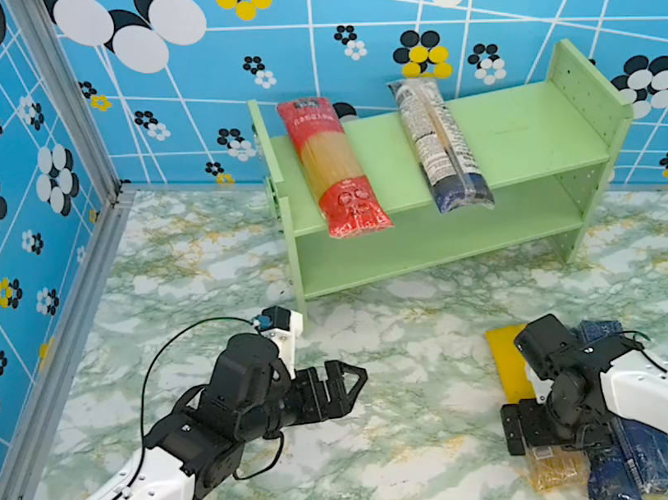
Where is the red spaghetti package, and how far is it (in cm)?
(352, 203), 76.8 cm
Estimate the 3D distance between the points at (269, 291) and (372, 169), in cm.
33.5
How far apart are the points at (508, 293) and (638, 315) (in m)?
0.221
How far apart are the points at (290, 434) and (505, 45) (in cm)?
73.0
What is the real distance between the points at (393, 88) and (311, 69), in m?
0.184
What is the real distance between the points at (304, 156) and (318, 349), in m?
0.330
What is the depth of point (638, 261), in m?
1.110
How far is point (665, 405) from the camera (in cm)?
56.3
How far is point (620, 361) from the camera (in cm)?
62.8
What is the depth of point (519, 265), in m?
1.102
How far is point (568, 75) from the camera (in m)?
0.955
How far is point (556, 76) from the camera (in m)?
0.990
